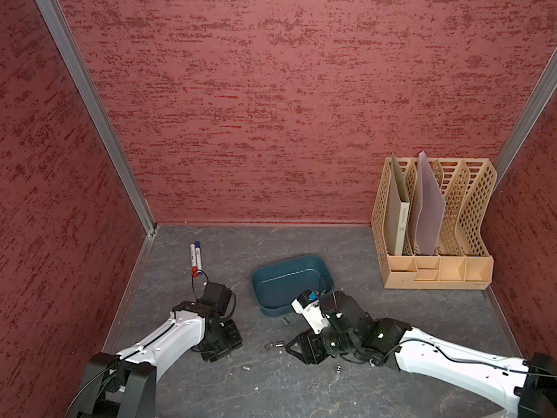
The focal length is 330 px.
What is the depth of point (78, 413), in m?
0.438
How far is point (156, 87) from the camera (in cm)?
88.0
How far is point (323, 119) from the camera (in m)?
0.939
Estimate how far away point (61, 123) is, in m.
0.795
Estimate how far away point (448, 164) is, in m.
1.061
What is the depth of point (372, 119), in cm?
94.8
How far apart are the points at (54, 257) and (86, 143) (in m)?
0.329
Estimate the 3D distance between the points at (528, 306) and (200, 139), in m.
1.071
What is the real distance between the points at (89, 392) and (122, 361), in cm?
5.2
